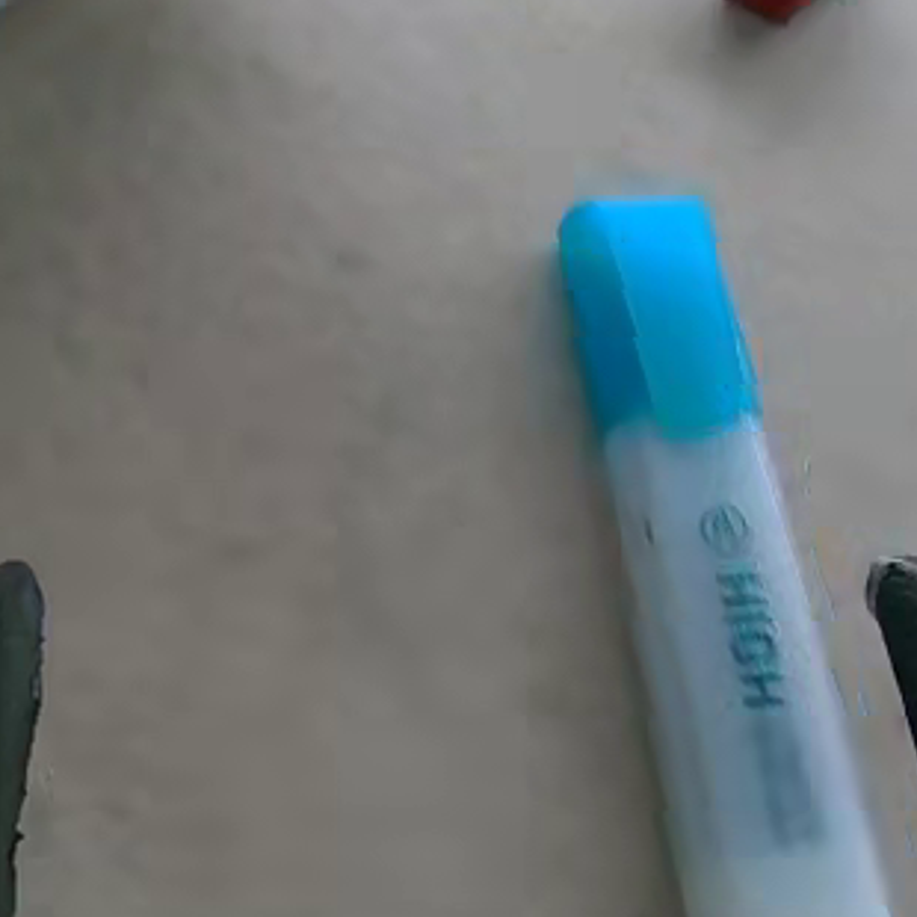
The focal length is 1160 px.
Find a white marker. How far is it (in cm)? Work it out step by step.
Position in the image: (788, 906)
Opposite edges: (636, 634), (806, 594)
Span in pixels = sqrt((806 - 636)^2 + (634 - 594)^2) = 175 px
Real span ≈ 2.3 cm
Depth = focal length * real span / span in pixels = 1160 * 2.3 / 175 = 15.2 cm
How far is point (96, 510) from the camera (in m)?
0.169
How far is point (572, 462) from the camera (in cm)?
18.0
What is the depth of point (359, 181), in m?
0.198
